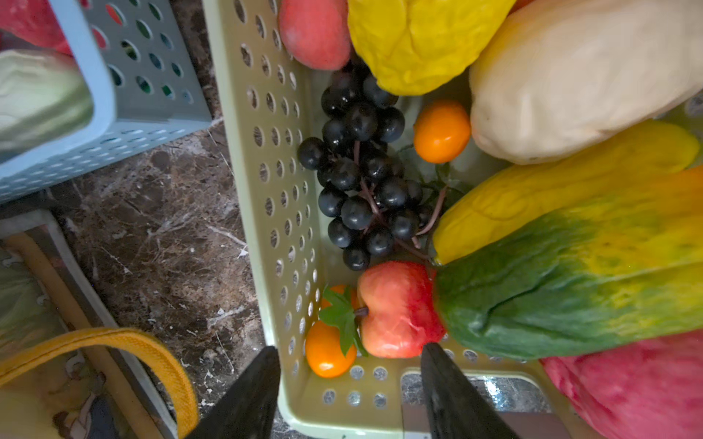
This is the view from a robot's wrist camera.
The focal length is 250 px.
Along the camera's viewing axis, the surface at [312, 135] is 0.172 m out.
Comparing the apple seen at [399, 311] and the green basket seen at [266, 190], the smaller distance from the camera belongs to the green basket.
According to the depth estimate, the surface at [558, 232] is 0.093 m from the camera.
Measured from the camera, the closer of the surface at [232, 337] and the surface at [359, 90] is the surface at [359, 90].
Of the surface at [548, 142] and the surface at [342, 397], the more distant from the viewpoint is the surface at [342, 397].
